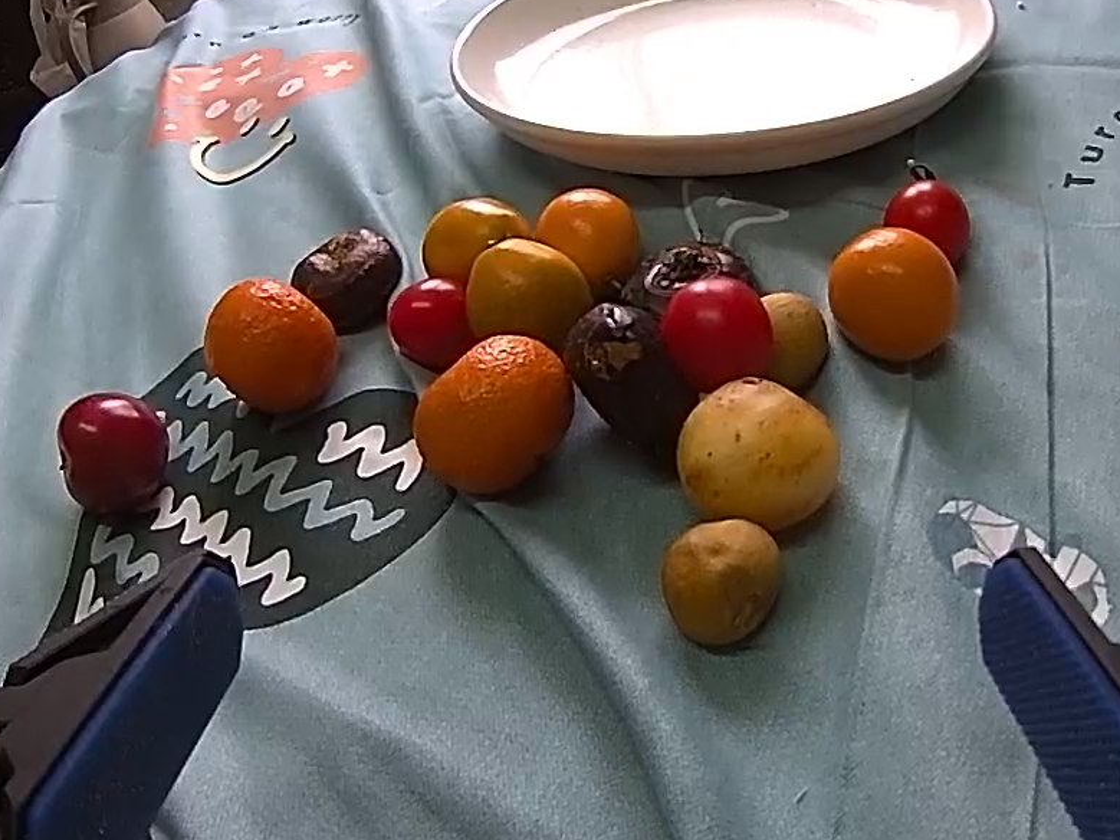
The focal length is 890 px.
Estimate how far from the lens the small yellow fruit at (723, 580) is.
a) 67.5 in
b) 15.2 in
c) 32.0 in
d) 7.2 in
d)
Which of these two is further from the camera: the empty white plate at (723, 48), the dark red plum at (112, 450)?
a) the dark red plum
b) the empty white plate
b)
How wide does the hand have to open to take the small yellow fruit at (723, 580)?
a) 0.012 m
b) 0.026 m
b)
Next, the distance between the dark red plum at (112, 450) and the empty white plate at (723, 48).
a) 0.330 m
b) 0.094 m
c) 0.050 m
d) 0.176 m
a)
